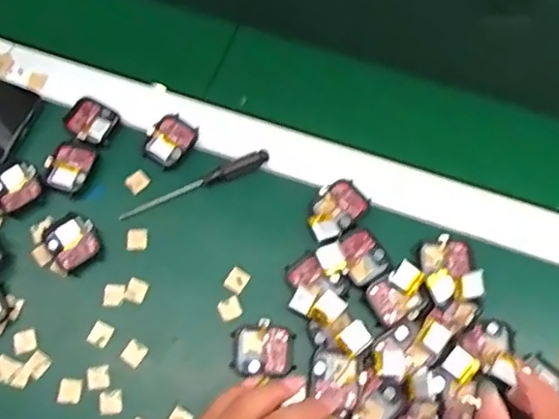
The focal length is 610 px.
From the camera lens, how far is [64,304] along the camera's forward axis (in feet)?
1.566

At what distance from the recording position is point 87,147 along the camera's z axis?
0.520 meters

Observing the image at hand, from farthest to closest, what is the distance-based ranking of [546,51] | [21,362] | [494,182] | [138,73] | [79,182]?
1. [546,51]
2. [494,182]
3. [138,73]
4. [79,182]
5. [21,362]

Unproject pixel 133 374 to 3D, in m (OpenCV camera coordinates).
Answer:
(-0.110, 0.124, 0.460)

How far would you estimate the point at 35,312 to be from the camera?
1.554 ft

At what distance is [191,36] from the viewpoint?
0.558 meters

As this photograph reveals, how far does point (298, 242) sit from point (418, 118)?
0.182 metres

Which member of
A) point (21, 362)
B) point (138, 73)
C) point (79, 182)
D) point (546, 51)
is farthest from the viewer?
point (546, 51)

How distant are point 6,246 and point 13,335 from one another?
7.3 cm

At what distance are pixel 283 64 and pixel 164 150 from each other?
13.2 cm

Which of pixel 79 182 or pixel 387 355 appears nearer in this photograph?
pixel 387 355

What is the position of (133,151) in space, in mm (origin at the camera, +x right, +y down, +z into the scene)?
(-125, -50, 517)

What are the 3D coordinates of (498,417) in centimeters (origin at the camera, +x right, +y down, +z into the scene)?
(13.0, 12.3, 37.1)

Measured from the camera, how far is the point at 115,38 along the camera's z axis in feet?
1.824

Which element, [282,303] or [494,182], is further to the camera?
[494,182]

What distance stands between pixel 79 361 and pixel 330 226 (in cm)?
21.7

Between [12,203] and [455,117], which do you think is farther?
[455,117]

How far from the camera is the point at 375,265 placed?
49.0 centimetres

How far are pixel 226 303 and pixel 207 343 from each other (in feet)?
0.109

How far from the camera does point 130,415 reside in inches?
17.66

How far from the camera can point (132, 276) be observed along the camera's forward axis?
0.485m

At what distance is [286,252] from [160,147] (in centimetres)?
14.1

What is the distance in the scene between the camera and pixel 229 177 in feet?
1.682
